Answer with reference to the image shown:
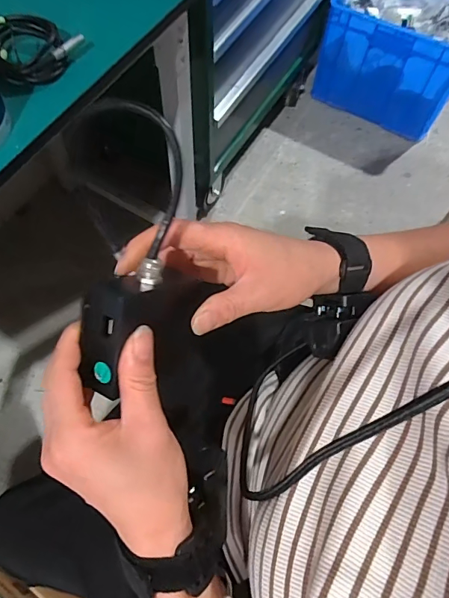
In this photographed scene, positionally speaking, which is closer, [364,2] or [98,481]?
[98,481]

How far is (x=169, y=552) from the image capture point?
0.24 m

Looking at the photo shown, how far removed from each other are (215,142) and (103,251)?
559 millimetres

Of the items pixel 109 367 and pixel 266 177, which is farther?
pixel 266 177

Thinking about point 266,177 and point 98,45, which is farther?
point 266,177

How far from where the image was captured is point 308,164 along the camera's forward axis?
1.47 metres

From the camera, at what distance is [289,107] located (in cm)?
160.1

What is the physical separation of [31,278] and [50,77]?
2.745ft

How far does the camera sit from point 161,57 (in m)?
0.75

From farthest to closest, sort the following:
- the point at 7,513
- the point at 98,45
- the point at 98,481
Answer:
the point at 98,45
the point at 7,513
the point at 98,481

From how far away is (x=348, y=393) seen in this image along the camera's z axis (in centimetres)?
26.0

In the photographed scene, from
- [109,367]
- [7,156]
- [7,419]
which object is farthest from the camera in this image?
[7,419]

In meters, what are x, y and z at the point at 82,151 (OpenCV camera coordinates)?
(-0.430, -0.440, 1.321)

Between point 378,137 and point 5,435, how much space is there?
4.750 ft

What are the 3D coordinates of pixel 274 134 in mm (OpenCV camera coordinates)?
(162, -549, 1524)

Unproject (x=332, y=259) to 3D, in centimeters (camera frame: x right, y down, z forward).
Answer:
(7.8, -2.8, 33.2)

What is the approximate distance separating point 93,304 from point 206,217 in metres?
1.13

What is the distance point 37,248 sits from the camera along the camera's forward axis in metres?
1.32

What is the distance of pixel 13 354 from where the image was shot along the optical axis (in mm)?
1128

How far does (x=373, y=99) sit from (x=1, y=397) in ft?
4.69

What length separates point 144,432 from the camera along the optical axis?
9.37 inches

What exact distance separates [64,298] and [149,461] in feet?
3.44

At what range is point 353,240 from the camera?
345mm
